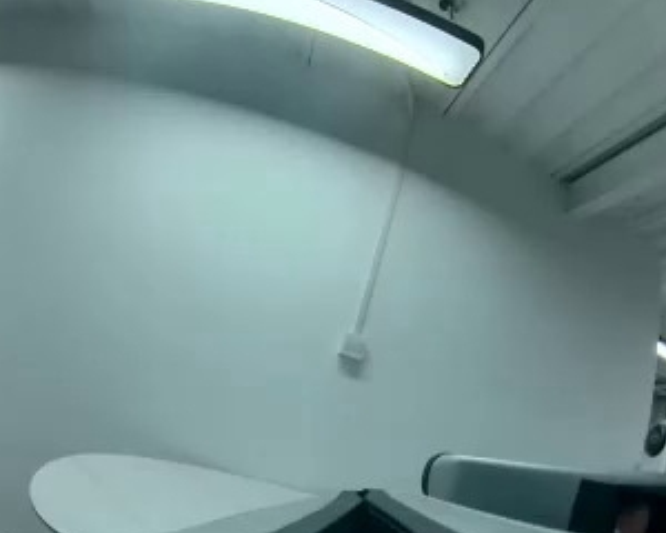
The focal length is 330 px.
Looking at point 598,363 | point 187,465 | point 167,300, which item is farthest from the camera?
point 598,363

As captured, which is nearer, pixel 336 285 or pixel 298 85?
pixel 336 285

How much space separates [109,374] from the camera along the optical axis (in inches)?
42.95

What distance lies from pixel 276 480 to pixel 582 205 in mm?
1955

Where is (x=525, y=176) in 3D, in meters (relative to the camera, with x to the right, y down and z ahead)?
(1.005, -0.514, 1.629)

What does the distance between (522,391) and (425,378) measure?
0.521 meters

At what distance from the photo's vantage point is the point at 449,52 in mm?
948

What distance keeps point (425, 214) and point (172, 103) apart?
3.997 feet

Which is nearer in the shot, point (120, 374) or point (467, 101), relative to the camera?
point (120, 374)

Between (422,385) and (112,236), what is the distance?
4.485 feet

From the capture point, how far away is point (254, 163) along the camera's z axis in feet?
4.553

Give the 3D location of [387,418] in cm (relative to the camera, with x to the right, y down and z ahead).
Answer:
(20.6, 59.0, 119.7)

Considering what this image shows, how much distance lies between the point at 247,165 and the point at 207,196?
206 millimetres

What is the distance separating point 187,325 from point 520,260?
1.495 meters

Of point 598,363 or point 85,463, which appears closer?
point 85,463

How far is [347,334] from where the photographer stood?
1230mm

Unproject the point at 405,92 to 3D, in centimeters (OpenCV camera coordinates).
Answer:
(33.6, -87.1, 158.7)

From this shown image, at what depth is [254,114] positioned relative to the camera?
4.750 feet

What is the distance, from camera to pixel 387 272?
135.3 cm

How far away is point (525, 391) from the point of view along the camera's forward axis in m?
1.320

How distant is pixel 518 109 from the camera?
56.19 inches

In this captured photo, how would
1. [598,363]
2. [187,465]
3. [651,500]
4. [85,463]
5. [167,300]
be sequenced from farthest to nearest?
[598,363]
[167,300]
[187,465]
[85,463]
[651,500]

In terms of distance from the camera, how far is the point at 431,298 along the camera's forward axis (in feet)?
4.452
